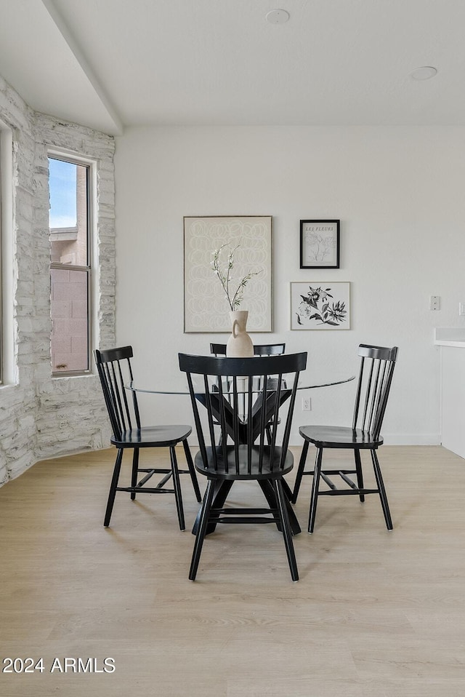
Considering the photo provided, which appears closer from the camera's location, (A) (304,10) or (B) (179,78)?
(A) (304,10)

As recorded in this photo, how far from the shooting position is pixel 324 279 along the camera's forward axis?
408 cm

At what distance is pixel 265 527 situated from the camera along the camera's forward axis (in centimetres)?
246

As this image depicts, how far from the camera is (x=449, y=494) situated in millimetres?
2920

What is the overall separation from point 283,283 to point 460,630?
291 cm

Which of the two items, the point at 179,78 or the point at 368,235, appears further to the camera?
the point at 368,235

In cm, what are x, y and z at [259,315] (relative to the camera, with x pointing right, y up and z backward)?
(22, 28, -408)

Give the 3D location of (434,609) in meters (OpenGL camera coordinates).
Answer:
(0.72, -0.93, -1.73)

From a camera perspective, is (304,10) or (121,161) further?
(121,161)

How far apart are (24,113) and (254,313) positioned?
2237 millimetres

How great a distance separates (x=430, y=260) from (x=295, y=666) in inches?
137

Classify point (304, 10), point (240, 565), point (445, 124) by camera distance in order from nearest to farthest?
point (240, 565), point (304, 10), point (445, 124)

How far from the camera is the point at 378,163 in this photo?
4.07 metres

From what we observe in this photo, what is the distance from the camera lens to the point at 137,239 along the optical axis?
4.08 m

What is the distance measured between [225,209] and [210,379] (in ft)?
6.16

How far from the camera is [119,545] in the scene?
2.26 m

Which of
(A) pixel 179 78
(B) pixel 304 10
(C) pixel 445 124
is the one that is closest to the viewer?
(B) pixel 304 10

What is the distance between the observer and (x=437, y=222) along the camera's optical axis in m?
4.08

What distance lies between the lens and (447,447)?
13.1ft

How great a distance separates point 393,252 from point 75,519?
3.17 metres

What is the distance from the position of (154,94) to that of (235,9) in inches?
44.1

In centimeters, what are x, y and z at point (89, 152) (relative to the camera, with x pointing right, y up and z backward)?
(-115, 157, -388)

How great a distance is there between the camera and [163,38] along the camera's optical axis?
2.83 meters
